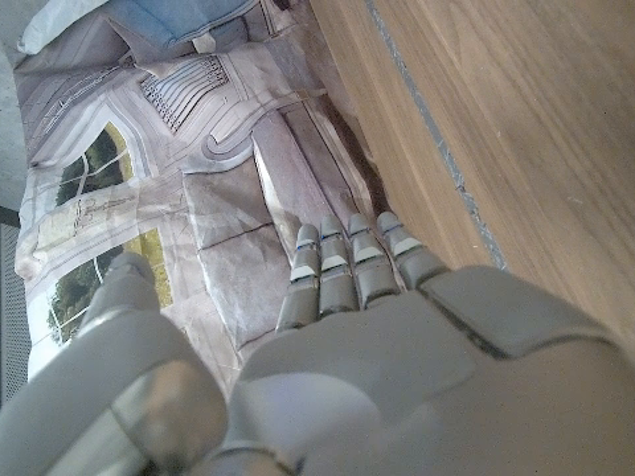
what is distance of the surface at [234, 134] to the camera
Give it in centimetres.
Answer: 62.0 centimetres.
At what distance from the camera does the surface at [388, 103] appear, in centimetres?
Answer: 40.8 centimetres.
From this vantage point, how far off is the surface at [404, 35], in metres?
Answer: 0.301 metres.
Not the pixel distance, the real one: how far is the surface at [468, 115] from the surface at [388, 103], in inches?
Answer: 7.5 inches.
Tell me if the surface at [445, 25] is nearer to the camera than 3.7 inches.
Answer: Nope.
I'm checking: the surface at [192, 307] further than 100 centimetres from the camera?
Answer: Nope.
